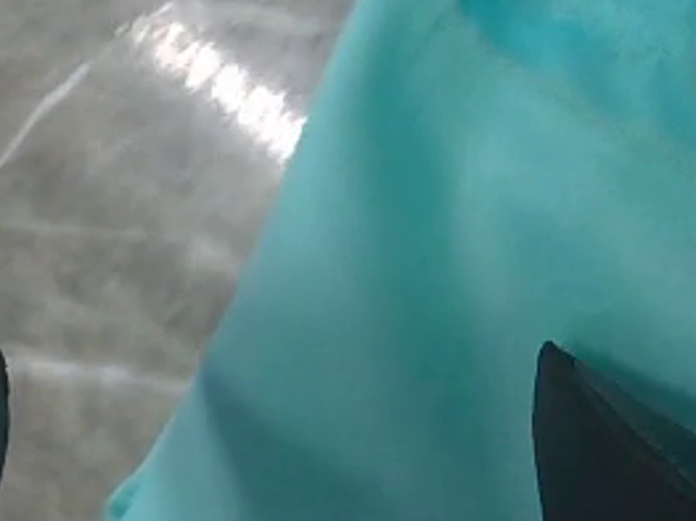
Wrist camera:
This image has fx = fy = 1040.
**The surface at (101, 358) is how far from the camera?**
Around 8.1 in.

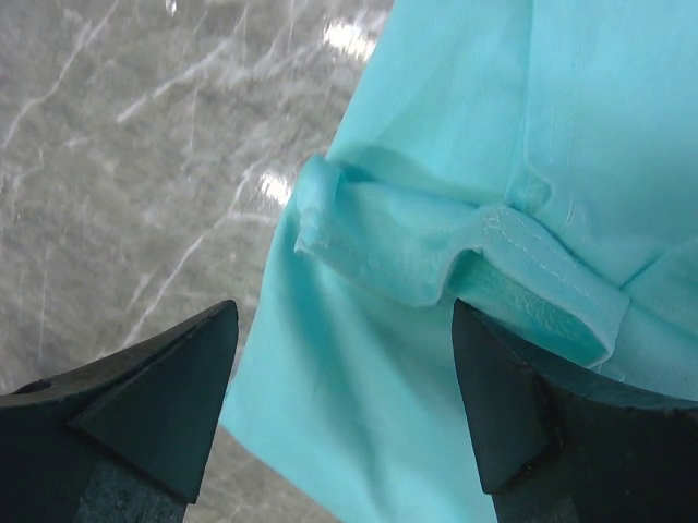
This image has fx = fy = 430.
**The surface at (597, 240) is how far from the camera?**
Around 5.4 in.

